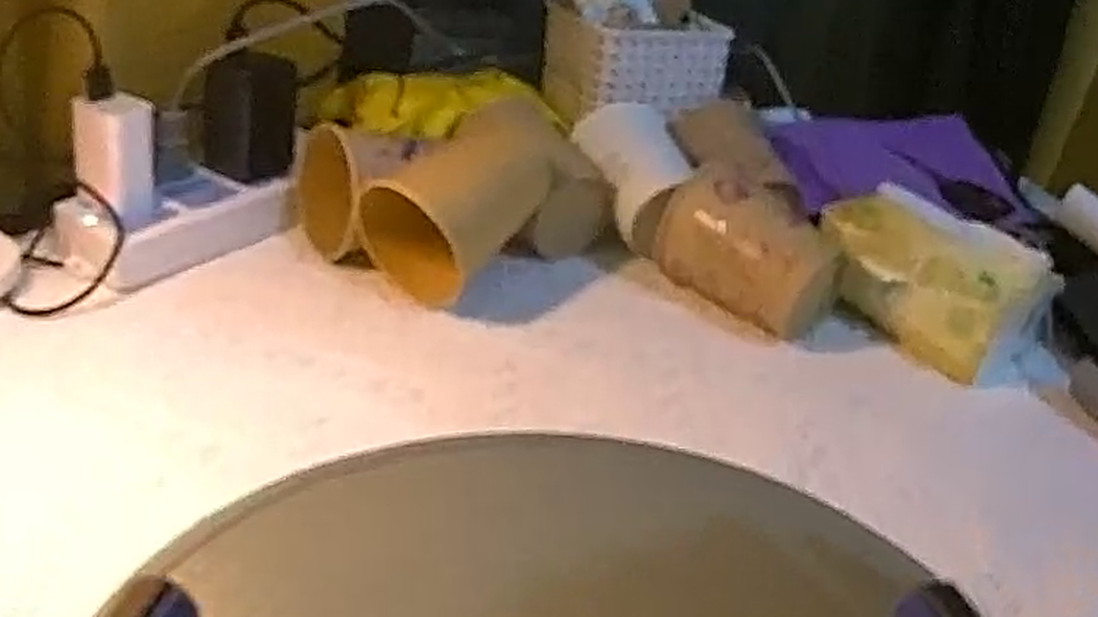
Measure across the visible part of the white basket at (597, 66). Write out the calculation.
True span ≈ 11.9 cm
Edges: (544, 59), (725, 79)
Span in the image = sqrt((725 - 544)^2 + (79 - 59)^2) = 182 px
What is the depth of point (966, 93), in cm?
103.8
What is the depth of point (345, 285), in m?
0.447
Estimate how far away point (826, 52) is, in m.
1.058
